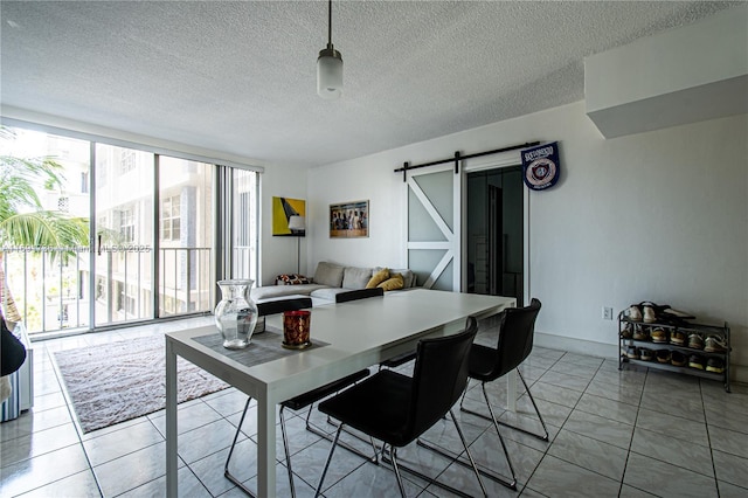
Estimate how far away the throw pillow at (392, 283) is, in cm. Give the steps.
Endpoints: (376, 286), (404, 280)
True size ≈ 36.7 cm
Apparent size = √((404 − 376)² + (286 − 280)²) = 29 px
Focal length ≈ 340 px
Depth = focal length × true size / apparent size = 340 × 36.7 / 29 = 430.3 cm
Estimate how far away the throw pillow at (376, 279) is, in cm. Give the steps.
Endpoints: (365, 287), (389, 269)
True size ≈ 40.0 cm
Apparent size = √((389 − 365)² + (287 − 269)²) = 30 px
Depth = focal length × true size / apparent size = 340 × 40.0 / 30 = 453.3 cm
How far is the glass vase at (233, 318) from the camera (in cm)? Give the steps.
Endpoints: (233, 279), (239, 348)
True size ≈ 26.6 cm
Apparent size = √((239 − 233)² + (348 − 279)²) = 69 px
Depth = focal length × true size / apparent size = 340 × 26.6 / 69 = 131.1 cm
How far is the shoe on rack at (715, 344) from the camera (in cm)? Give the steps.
Endpoints: (704, 347), (727, 347)
True size ≈ 17.8 cm
Apparent size = 727 − 704 = 23 px
Depth = focal length × true size / apparent size = 340 × 17.8 / 23 = 263.1 cm
